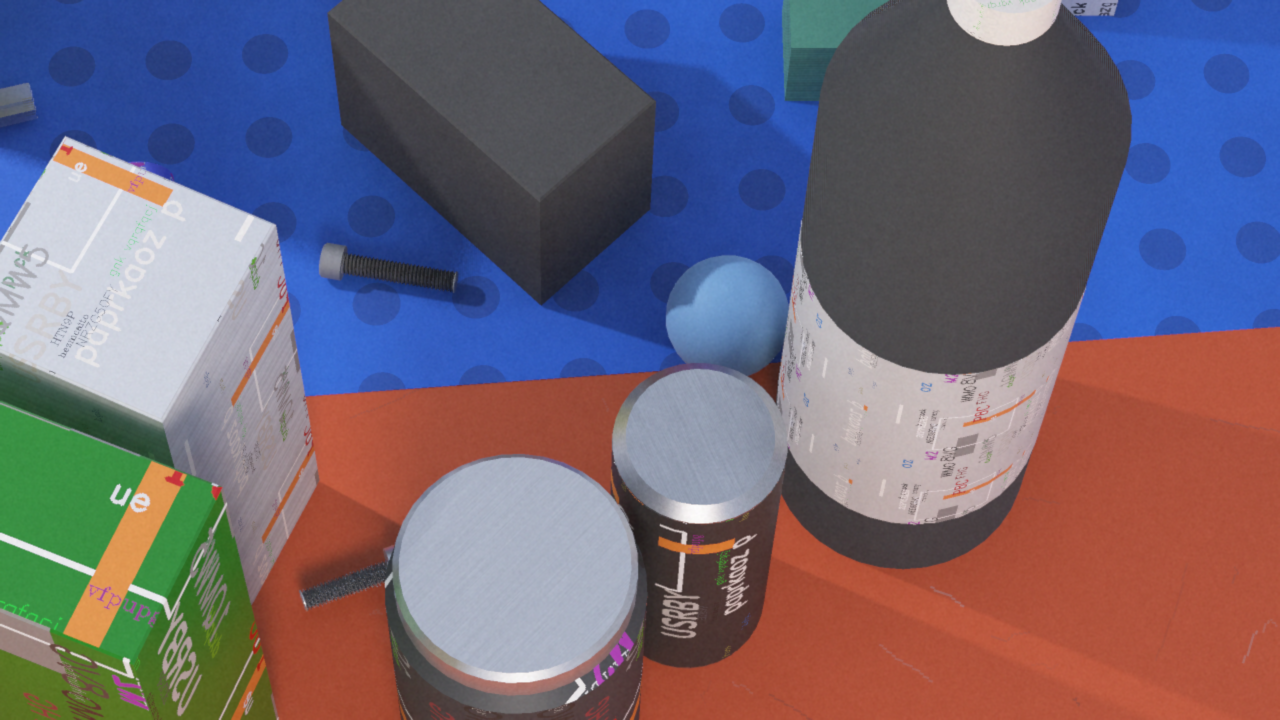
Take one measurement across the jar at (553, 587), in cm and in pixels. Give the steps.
Physical size: about 7.7 cm
Opposite edges: (385, 587), (646, 587)
Size in the image = 646 - 385 = 261 px
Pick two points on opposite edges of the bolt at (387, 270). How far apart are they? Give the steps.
Physical size: about 4.9 cm
Opposite edges: (320, 259), (457, 282)
Size in the image = sqrt((457 - 320)^2 + (282 - 259)^2) = 139 px
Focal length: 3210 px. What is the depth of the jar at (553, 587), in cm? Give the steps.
Distance = focal length * physical size / size in the image = 3210 * 7.7 / 261 = 94.7 cm
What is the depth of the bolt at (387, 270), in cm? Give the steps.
Distance = focal length * physical size / size in the image = 3210 * 4.9 / 139 = 113.2 cm
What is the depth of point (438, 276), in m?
1.125
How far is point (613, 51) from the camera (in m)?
1.177
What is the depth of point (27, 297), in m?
0.919
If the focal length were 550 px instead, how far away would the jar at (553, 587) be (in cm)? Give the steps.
Distance = focal length * physical size / size in the image = 550 * 7.7 / 261 = 16.2 cm
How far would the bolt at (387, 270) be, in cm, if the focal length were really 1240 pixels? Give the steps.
Distance = focal length * physical size / size in the image = 1240 * 4.9 / 139 = 43.7 cm
